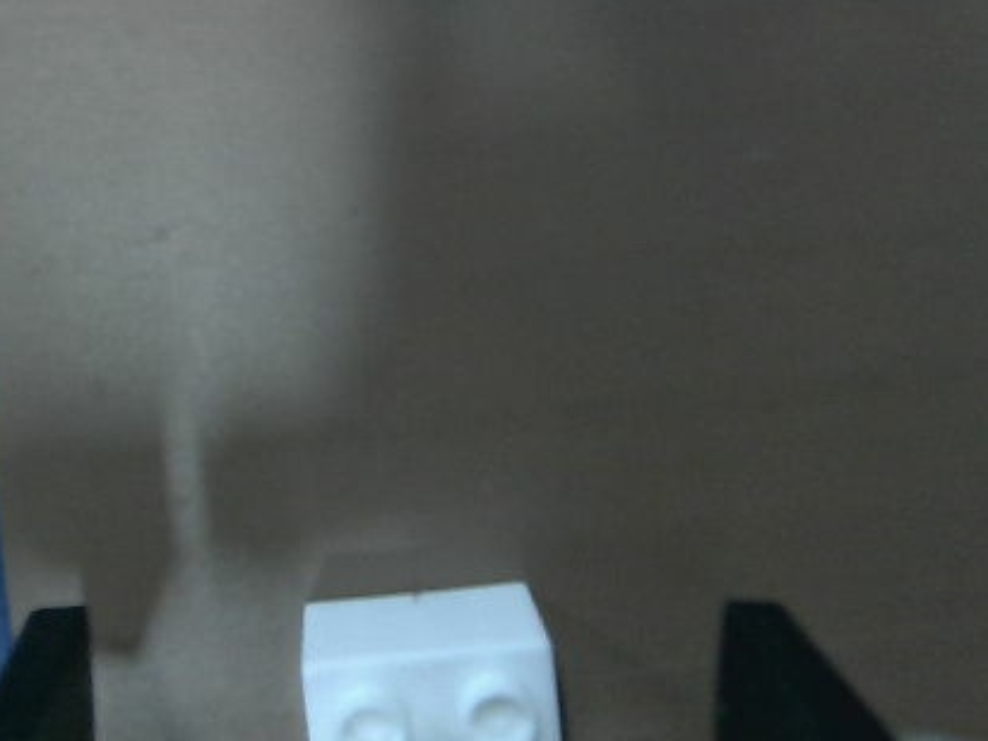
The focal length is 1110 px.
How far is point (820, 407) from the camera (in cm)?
16.7
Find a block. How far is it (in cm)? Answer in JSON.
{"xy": [429, 689], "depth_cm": 14.7}
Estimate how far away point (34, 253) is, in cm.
16.9
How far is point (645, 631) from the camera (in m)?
0.171
